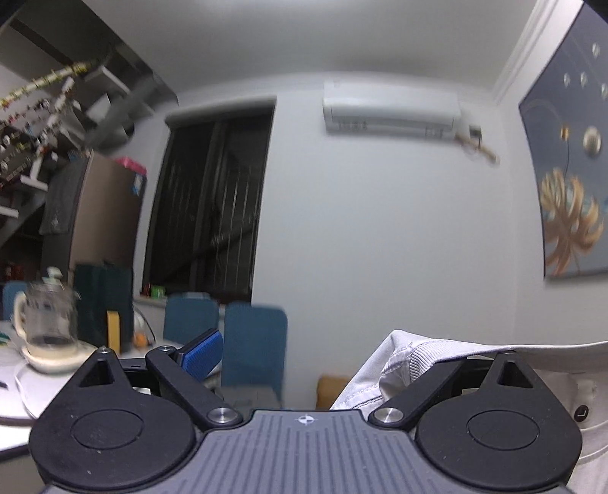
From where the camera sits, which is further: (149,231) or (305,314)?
(149,231)

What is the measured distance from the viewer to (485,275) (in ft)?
4.432

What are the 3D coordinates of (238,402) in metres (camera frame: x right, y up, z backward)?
(-0.338, -0.678, -1.262)

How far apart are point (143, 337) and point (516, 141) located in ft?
7.038

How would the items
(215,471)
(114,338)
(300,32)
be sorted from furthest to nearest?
(300,32) > (114,338) > (215,471)

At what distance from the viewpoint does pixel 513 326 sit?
1.288m

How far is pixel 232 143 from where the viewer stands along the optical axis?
182.2 centimetres

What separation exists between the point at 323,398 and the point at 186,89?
7.407 feet

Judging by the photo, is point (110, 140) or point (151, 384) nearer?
point (151, 384)

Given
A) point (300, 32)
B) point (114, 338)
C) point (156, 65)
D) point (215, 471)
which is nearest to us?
point (215, 471)

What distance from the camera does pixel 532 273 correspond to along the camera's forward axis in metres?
1.153

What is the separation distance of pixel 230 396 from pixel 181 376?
143.2cm

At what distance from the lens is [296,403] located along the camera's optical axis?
1.476 meters

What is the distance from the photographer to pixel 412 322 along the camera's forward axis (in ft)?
4.620

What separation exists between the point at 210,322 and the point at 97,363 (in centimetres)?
159.1

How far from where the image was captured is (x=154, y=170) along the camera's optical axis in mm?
1841

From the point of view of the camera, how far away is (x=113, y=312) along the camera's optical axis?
69.9 centimetres

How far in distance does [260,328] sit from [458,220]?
4.108ft

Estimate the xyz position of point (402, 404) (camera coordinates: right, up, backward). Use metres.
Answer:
(0.025, -0.036, -0.064)

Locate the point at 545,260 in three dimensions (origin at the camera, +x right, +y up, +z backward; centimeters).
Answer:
(114.6, 2.2, -99.8)

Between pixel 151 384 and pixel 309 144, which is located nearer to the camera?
pixel 151 384

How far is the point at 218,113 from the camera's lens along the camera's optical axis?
1772mm

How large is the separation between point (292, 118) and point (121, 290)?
4.655ft
